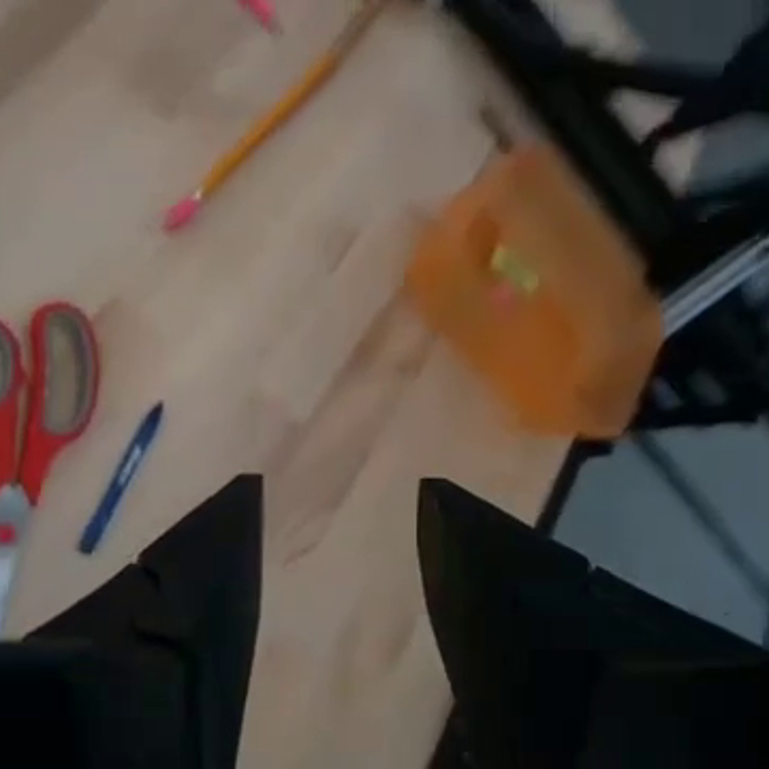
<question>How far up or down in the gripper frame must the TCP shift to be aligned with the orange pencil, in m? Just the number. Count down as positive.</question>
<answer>-0.015</answer>
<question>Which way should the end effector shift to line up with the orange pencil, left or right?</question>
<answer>left</answer>
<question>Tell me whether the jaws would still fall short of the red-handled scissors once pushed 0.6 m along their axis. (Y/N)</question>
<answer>N</answer>
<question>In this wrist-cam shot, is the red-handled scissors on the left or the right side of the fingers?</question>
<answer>left</answer>
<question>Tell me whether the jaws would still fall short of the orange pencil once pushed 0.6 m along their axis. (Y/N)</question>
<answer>N</answer>
